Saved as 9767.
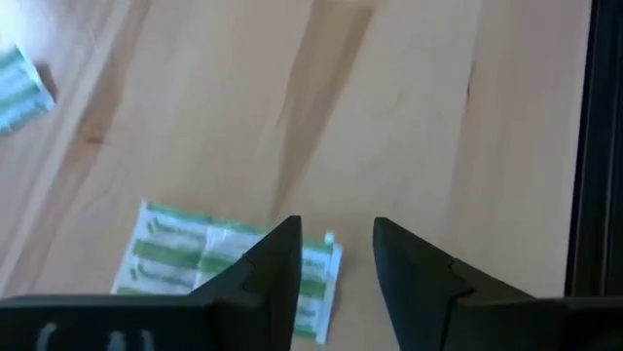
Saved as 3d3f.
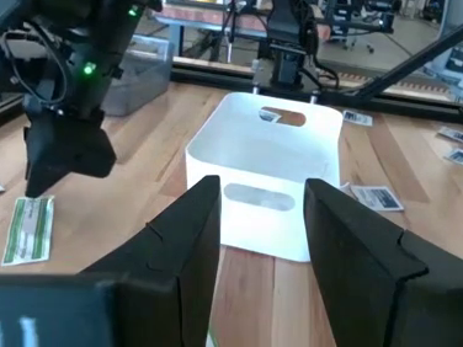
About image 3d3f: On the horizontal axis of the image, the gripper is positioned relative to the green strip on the right.
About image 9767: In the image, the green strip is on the left.
